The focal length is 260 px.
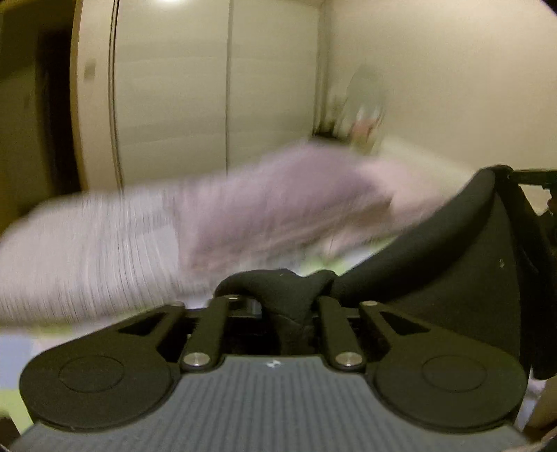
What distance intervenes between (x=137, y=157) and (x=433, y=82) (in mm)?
2302

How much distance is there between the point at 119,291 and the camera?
0.56 metres

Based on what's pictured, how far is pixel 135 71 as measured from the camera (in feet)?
5.04

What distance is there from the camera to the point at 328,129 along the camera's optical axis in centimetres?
210.7

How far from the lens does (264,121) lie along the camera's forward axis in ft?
7.03

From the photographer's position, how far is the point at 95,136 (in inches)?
64.80

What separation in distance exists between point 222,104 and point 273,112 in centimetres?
45.9

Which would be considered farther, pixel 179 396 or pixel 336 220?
pixel 336 220

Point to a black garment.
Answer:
[453,250]

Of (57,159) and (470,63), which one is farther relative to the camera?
(57,159)

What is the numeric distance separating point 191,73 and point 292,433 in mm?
2217

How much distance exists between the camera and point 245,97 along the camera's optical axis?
198.5cm

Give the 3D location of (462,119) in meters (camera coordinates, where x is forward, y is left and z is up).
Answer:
(1.202, -1.165, 0.681)

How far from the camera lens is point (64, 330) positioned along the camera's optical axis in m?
0.48

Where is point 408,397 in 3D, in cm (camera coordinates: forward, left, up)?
(4.4, -3.0, -3.8)

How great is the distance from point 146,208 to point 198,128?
4.419 feet

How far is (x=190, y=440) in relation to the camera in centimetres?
3.5

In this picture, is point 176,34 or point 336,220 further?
point 176,34
